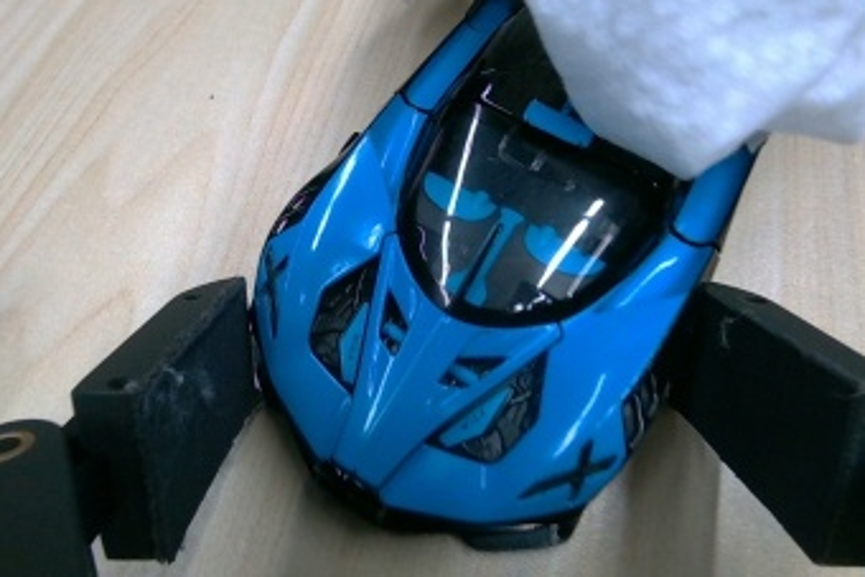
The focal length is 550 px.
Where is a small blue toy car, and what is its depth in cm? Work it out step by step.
Position in the image: (492, 252)
Edge pixels: (329, 165), (658, 405)
Apparent size = √((658 − 329)² + (405 − 165)²) = 407 px
Real size ≈ 5.8 cm
Distance from the camera = focal length × real size ÷ apparent size = 550 × 5.8 ÷ 407 = 7.8 cm
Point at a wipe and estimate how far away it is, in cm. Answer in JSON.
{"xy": [708, 57], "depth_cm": 7.0}
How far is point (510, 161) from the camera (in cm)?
8.1
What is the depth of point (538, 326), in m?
0.075
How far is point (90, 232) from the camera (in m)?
0.121
